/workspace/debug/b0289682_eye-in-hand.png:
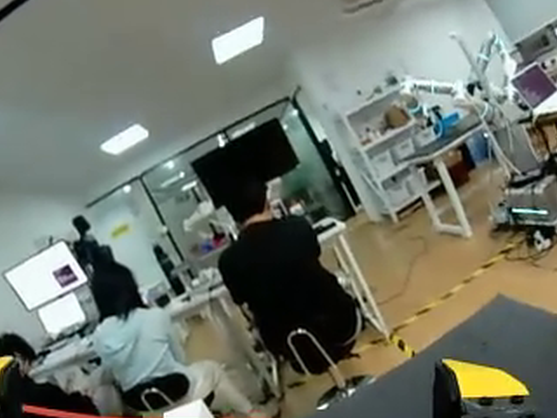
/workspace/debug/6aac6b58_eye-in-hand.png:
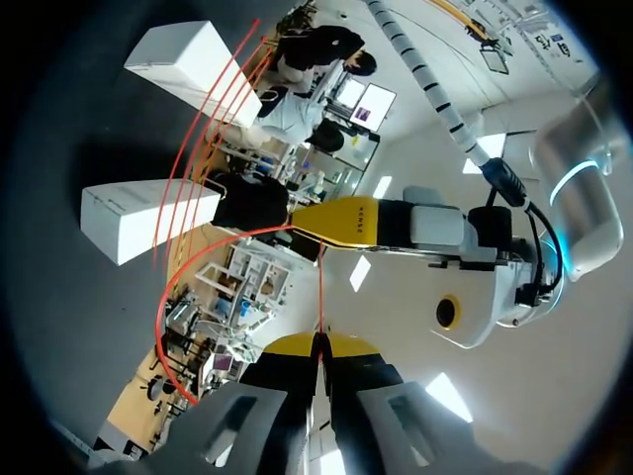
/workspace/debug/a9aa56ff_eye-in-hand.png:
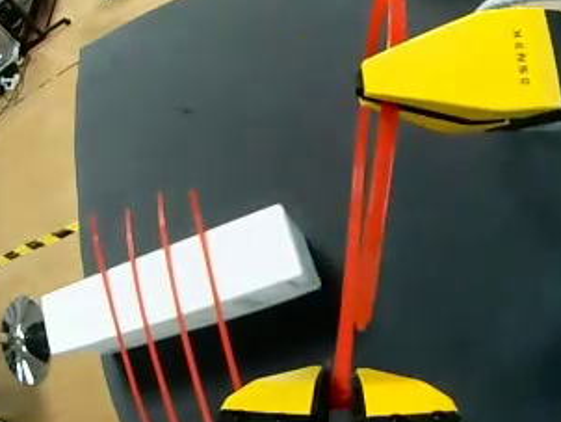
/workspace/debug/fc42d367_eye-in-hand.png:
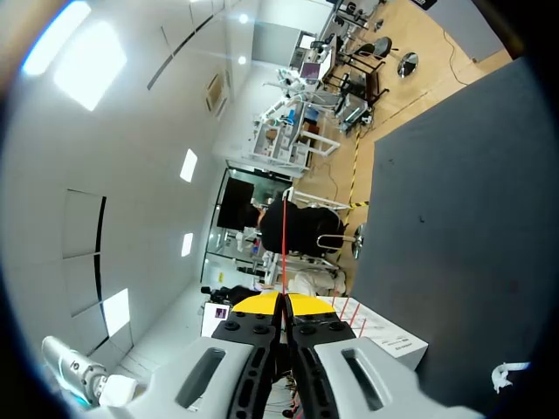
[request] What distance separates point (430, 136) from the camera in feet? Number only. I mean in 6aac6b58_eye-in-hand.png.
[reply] 10.8
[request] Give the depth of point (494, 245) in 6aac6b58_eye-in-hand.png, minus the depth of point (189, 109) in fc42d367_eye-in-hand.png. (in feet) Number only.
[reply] -7.8
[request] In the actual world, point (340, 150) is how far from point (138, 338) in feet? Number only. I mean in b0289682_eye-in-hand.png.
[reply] 13.7
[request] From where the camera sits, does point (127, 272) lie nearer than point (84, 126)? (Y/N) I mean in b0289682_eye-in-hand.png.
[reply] Y
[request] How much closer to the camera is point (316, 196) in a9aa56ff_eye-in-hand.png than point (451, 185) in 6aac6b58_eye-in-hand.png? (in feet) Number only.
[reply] 6.2
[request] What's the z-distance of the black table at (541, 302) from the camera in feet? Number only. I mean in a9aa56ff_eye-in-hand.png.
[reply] 1.1
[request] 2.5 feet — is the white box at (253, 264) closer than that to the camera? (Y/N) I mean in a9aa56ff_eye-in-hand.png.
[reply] Y
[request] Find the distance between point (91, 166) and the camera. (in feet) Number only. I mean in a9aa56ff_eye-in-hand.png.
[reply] 1.7
